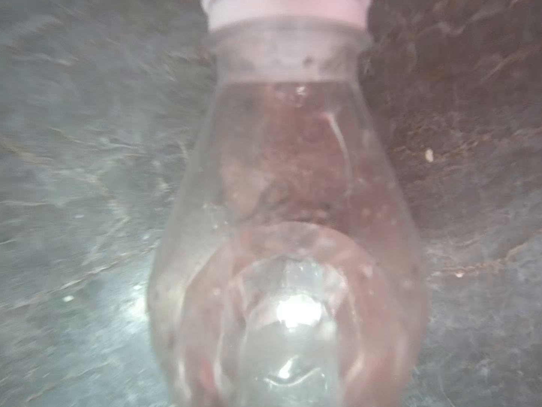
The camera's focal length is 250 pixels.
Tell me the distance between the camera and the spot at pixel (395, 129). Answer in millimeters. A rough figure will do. 120mm
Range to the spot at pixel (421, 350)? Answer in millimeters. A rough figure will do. 145mm
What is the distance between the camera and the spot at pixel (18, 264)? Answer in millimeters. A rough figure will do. 141mm
